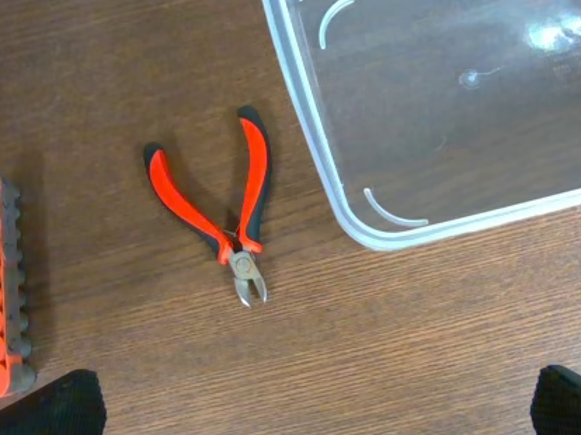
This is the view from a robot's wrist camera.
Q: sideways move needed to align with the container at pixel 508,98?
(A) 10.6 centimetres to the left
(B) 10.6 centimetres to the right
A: B
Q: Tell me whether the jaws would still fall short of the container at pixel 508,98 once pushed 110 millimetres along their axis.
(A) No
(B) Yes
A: B
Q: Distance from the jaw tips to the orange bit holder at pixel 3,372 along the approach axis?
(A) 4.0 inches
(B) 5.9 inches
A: A
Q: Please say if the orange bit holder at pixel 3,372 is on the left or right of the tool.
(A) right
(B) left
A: B
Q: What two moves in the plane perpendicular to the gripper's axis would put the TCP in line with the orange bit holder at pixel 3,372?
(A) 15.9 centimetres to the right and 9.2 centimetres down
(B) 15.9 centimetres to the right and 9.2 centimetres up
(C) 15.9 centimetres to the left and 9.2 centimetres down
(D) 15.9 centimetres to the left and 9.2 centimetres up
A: C
